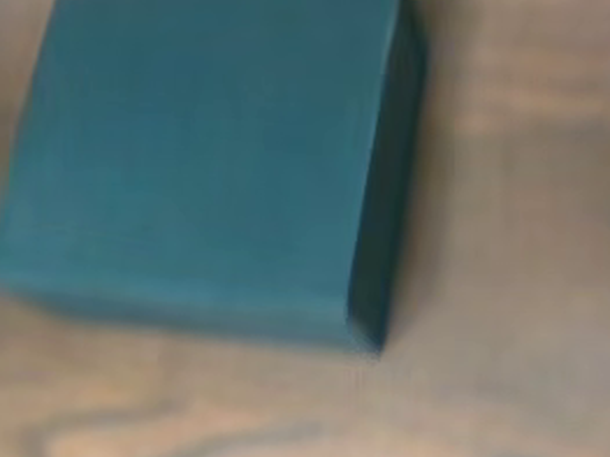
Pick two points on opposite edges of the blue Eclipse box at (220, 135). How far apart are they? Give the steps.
Actual size ≈ 20.9 cm
Edges: (23, 109), (410, 161)
Apparent size = √((410 - 23)² + (161 - 109)²) = 390 px
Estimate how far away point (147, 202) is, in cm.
36.8
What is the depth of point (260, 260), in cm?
34.1
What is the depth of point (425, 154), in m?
0.420
